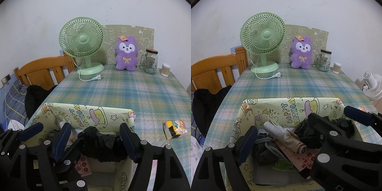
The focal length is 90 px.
Operator: Based on this photo, what's the distance between the jar at x=151, y=62 and the plush toy at x=126, y=54, in inches? Round it. Answer in JSON.
Robot: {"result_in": 6}
Operator: For the log: distance between the table at x=132, y=94 and the desk fan at x=82, y=42, in inches? Round it. Answer in JSON.
Robot: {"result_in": 12}
Operator: Where along the depth axis is the desk fan at x=82, y=42, counting from the camera, in inches? Round it. Answer in JSON.
Robot: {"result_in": 14}
Operator: What's the length of the vector from the crumpled bag at x=103, y=141 to the box at x=89, y=115, in inches? Round it. Answer in JSON.
Robot: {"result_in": 3}
